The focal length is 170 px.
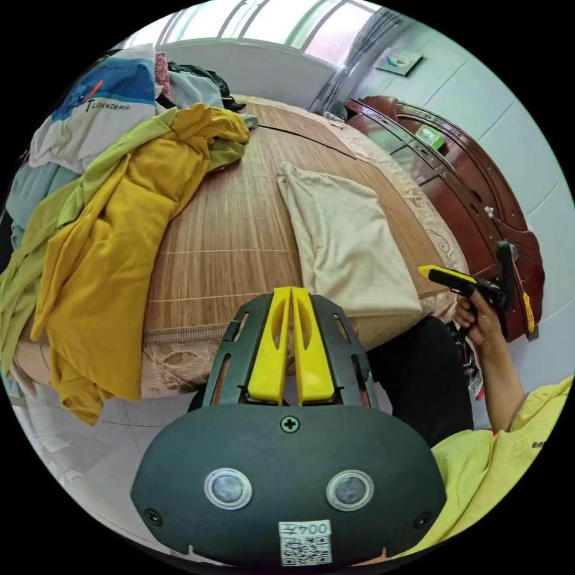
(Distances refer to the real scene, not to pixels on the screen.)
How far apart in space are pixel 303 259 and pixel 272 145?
0.665 m

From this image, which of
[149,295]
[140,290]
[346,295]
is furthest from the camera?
[346,295]

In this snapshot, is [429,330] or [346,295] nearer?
[346,295]

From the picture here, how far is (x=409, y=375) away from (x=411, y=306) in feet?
0.932

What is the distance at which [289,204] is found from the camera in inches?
15.97

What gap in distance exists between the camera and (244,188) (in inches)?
16.45

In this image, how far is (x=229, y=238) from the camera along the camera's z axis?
33.8cm

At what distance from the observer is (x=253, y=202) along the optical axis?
40.4 centimetres

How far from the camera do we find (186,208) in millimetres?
330

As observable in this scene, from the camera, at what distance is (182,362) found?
9.12 inches

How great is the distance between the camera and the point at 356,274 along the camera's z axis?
0.377 metres

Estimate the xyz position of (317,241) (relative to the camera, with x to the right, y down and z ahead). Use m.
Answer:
(0.056, -0.111, 0.354)

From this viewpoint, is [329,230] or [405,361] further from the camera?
[405,361]

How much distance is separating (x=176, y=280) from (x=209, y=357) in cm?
14.8

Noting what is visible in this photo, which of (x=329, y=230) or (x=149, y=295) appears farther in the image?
(x=329, y=230)

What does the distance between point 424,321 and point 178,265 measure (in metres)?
0.811

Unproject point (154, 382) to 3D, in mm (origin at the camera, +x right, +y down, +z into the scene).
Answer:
(-249, 163, 220)

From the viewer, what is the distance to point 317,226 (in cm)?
37.9

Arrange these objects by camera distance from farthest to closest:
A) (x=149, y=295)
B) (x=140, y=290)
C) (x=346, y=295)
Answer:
(x=346, y=295) > (x=149, y=295) > (x=140, y=290)

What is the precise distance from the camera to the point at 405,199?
3.076 feet

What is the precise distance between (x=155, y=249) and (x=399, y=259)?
649 mm

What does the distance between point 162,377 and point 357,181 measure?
40.80 inches

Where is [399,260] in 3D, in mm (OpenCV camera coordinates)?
(359, -107, 488)
